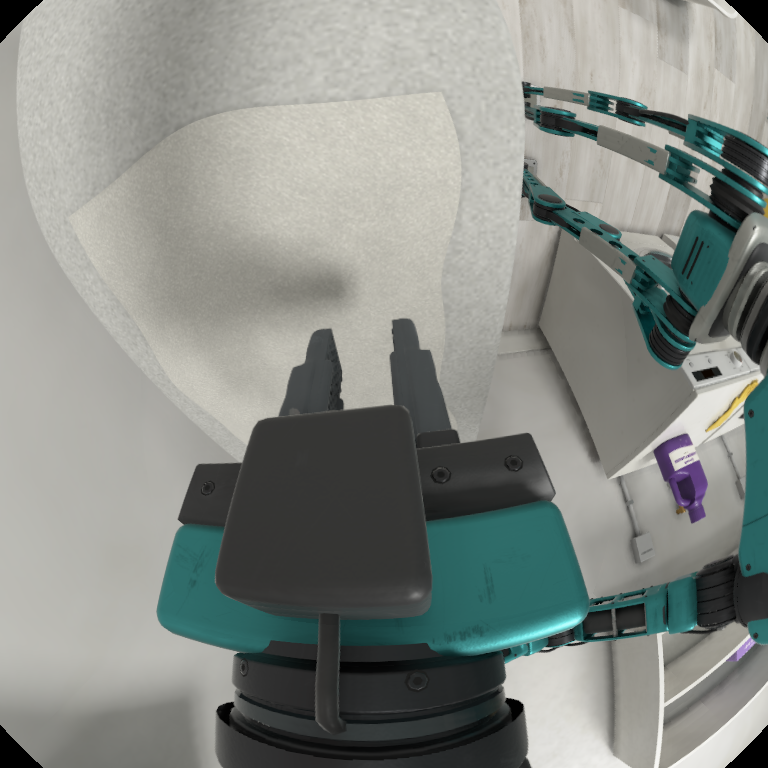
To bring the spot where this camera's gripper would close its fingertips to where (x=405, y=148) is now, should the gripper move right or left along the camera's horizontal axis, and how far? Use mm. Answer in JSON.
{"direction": "right", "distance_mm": 21}

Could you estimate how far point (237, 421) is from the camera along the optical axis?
0.348 metres

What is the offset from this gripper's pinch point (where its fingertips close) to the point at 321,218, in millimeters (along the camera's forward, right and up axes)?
(14, -29, 84)

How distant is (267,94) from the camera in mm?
104

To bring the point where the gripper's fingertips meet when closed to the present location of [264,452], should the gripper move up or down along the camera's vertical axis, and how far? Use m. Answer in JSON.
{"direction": "down", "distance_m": 0.031}

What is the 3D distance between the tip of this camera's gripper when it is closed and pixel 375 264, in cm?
7.6

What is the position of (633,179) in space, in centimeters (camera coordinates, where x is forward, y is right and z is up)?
(76.9, 101.9, 83.5)

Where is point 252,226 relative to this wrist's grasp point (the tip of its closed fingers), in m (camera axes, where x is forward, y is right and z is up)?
(0.011, -0.075, 0.082)

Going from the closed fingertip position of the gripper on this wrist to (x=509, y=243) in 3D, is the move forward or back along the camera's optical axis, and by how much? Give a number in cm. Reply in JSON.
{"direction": "forward", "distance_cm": 3.3}

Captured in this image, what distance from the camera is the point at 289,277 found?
203 millimetres

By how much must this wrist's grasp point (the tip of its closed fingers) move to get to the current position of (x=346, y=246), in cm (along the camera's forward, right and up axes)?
(3.1, -1.5, 7.1)

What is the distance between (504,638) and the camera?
0.039 meters

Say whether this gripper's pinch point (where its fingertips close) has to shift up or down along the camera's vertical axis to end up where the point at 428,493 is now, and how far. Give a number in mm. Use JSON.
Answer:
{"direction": "down", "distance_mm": 43}

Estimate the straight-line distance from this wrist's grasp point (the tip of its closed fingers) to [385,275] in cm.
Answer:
7.7

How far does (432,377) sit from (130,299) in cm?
25.5

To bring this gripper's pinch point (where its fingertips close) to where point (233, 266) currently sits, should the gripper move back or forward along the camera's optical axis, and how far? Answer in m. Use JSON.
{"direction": "forward", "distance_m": 0.033}

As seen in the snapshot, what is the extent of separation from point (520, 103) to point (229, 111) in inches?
6.38

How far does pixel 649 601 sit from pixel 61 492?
0.757 metres

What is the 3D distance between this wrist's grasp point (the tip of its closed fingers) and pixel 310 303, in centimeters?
9.1

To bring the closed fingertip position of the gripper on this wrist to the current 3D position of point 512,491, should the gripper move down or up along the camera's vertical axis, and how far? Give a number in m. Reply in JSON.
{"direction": "down", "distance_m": 0.043}
